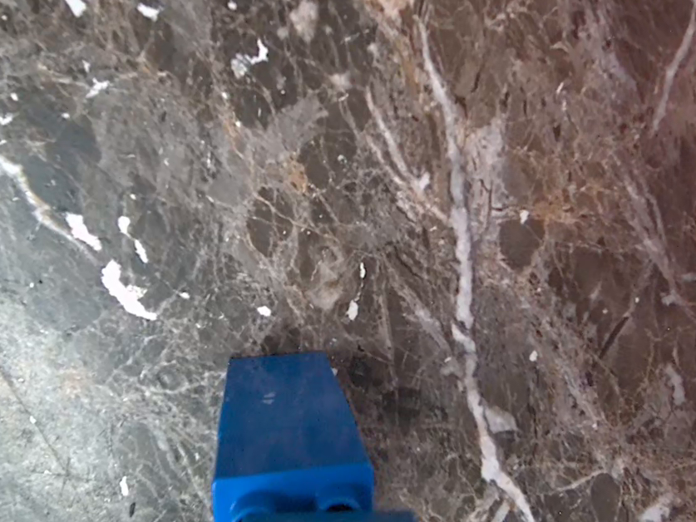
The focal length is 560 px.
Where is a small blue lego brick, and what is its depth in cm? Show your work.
Position in the image: (294, 460)
Endpoints: (217, 459), (362, 447)
Size in pixels = √((362 − 217)² + (459 − 447)²) = 145 px
Physical size ≈ 3.1 cm
Distance from the camera = focal length × physical size ÷ size in pixels = 560 × 3.1 ÷ 145 = 12.0 cm
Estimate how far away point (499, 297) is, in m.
0.19
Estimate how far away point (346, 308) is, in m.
0.18
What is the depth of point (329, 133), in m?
0.18
